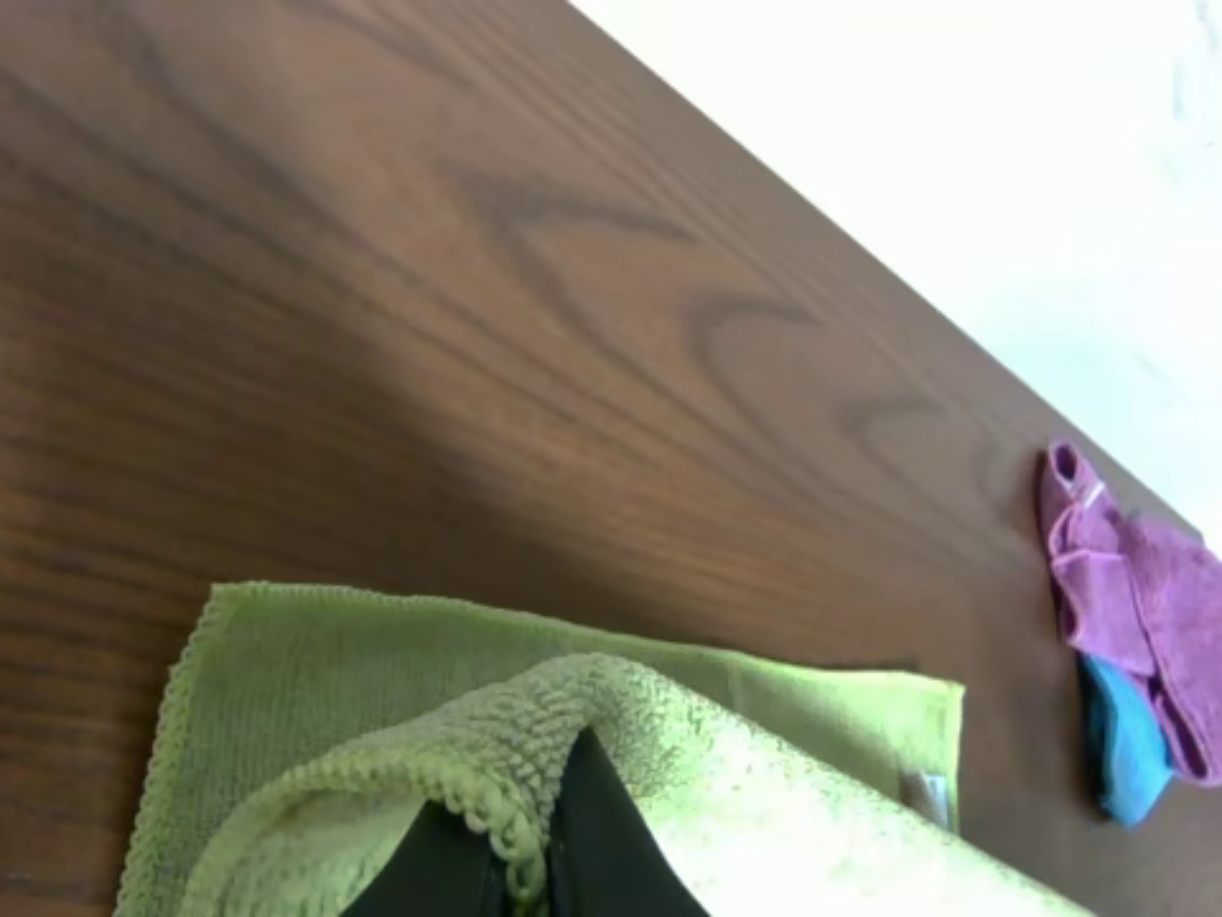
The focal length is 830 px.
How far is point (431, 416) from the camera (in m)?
0.204
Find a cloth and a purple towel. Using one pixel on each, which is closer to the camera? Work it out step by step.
Cloth: pixel (1126, 742), depth ≈ 44.6 cm
Purple towel: pixel (1157, 602), depth ≈ 49.4 cm
Depths: 44.6 < 49.4
Answer: cloth
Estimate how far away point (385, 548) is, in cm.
18.6
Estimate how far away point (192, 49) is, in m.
0.184
